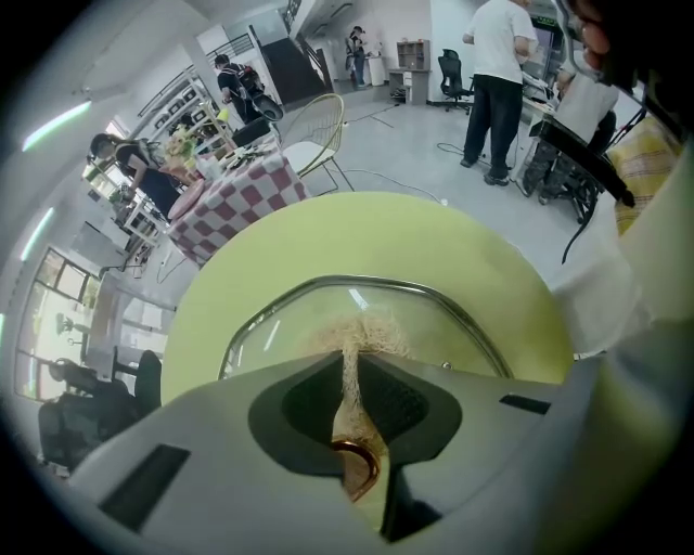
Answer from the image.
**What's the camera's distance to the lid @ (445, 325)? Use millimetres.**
137 mm

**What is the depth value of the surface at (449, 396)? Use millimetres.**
51 mm

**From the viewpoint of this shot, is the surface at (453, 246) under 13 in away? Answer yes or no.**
yes

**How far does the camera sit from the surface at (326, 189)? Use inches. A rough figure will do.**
56 in

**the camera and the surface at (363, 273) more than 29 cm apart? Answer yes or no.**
no

